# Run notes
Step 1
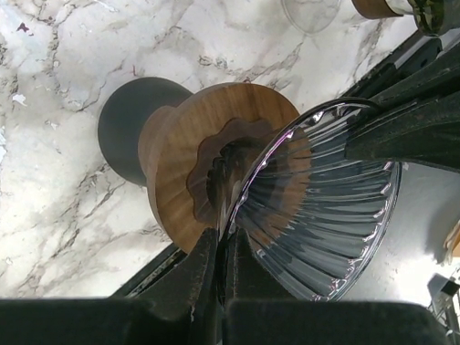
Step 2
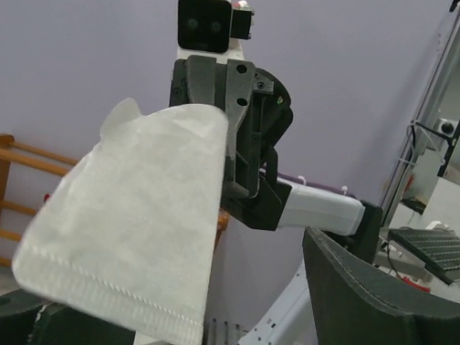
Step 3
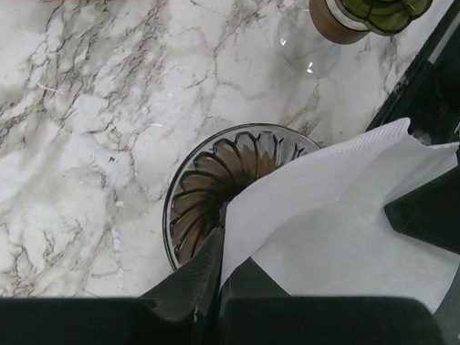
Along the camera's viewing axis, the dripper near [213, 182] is two hundred eighteen millimetres out.
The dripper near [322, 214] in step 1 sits one hundred ninety-three millimetres from the camera.
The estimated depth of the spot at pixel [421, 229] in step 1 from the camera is six hundred millimetres.
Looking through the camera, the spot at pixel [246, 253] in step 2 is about eight hundred thirty-seven millimetres away.
